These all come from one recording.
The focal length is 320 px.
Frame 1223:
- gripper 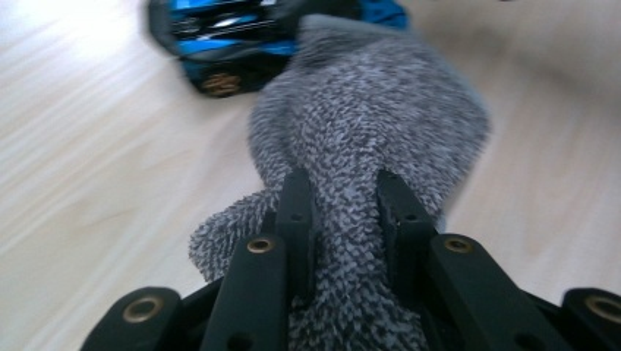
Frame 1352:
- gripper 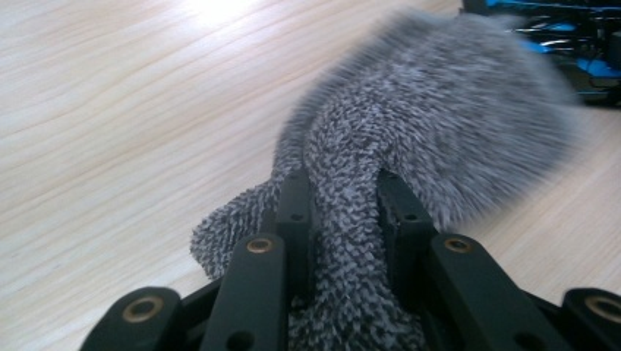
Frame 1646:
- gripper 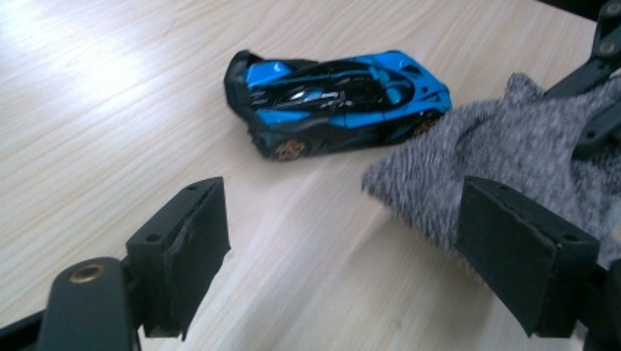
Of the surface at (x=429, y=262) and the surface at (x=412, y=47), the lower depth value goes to the surface at (x=429, y=262).
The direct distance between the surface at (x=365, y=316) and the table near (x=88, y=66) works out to 24.7 cm.
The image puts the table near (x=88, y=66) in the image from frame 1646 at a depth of 22.6 cm.
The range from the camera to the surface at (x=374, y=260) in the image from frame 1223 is 7.5 cm.
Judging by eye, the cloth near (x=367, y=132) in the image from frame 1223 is 9.7 cm from the camera.
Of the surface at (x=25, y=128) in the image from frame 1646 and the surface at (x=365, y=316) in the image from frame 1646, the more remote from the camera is the surface at (x=25, y=128) in the image from frame 1646.
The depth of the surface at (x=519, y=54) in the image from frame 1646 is 28.6 cm.
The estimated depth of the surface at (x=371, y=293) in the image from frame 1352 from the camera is 7.0 cm.
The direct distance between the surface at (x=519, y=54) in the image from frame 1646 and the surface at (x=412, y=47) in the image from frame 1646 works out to 10.2 cm.
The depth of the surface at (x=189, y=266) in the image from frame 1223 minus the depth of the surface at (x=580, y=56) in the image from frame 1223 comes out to -7.6 cm.
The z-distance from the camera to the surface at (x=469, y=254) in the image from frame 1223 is 6.5 cm.
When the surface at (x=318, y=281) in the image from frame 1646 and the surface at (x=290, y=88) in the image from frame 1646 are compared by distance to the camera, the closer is the surface at (x=318, y=281) in the image from frame 1646.
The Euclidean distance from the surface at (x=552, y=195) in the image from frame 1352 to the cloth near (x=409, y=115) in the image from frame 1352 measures 10.8 cm.
